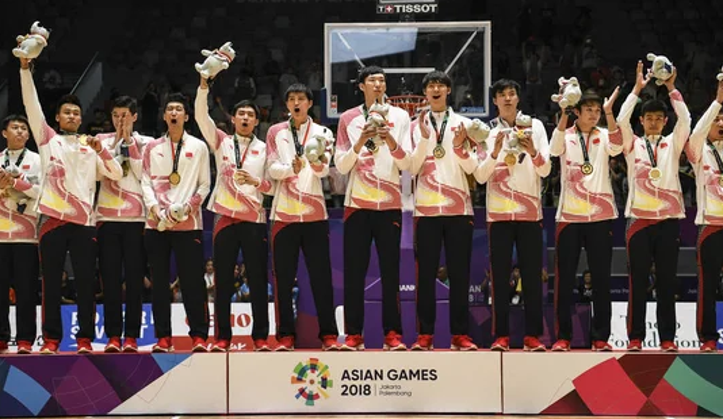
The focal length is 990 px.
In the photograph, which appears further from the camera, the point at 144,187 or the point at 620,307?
the point at 620,307

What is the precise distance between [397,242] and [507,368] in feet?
3.96

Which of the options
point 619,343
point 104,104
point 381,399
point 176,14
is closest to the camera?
point 381,399

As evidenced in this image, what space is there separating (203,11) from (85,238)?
12.2 meters

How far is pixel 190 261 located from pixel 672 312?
3616 millimetres

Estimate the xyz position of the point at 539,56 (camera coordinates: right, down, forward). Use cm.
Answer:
(298, -257, 1648)

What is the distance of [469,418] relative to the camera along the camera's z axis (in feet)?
23.1

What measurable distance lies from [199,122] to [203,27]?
11433mm

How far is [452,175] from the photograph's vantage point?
23.7 feet

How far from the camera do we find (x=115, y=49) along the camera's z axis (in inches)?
692

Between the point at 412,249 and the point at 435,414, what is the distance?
215cm

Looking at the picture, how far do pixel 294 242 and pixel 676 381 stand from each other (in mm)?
2936

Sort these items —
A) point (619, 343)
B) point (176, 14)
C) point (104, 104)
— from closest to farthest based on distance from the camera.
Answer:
point (619, 343), point (104, 104), point (176, 14)

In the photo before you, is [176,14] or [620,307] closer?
[620,307]

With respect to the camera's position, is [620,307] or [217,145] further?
[620,307]

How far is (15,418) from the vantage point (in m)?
7.18

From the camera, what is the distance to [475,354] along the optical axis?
7128 mm

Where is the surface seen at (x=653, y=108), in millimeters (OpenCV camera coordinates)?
(2239, -774, 7553)

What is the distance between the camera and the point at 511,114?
740 cm

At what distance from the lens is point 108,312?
7421mm

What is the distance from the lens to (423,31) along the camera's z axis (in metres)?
9.32

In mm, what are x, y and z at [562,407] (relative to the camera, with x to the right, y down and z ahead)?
(1452, 1433, 7134)

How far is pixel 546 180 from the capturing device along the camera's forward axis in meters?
13.1
